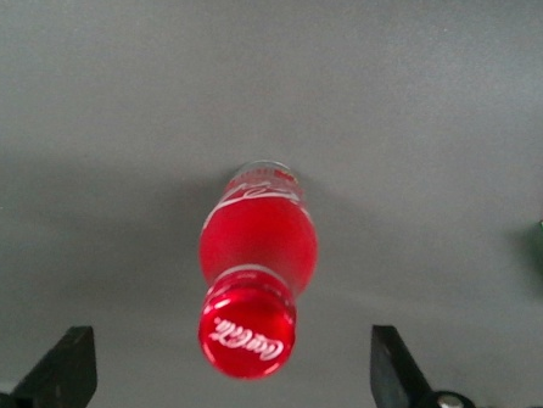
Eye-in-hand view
Which is nearer to the camera, would you say: the spot at pixel (441, 325) or the spot at pixel (257, 1)?
the spot at pixel (257, 1)
depth from camera for the spot at pixel (522, 23)
A rough figure will do.
296 millimeters
Guess how far the spot at pixel (236, 31) is from the lens. A rough figure will do.
290 millimeters
Estimate the distance from the camera to the spot at pixel (230, 320). A rough figure will do.
142 millimeters
